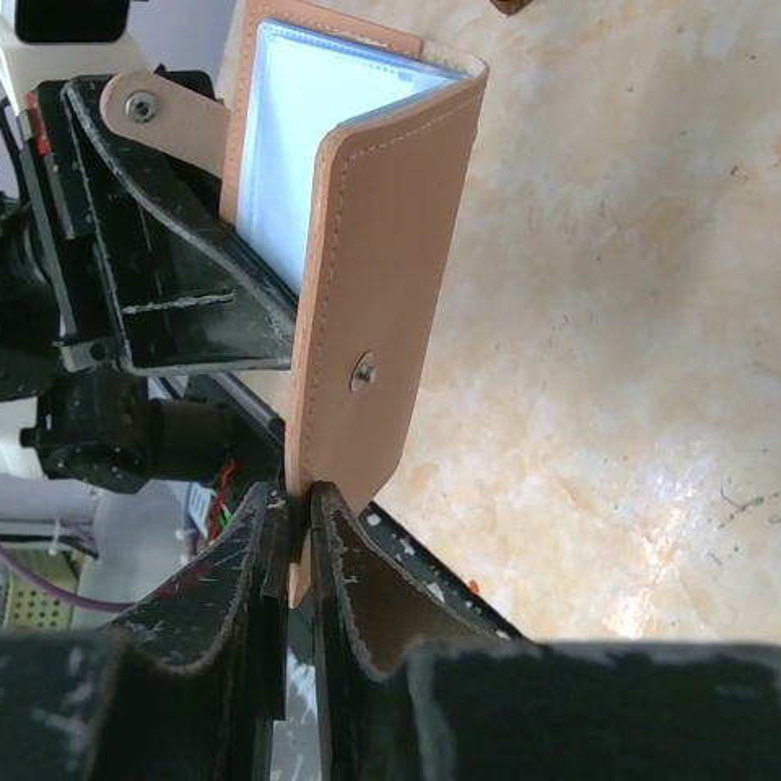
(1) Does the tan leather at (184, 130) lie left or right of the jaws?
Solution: Left
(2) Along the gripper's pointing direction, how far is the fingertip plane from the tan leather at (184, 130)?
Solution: About 0.138 meters
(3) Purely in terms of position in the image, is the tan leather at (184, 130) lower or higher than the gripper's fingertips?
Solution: Higher
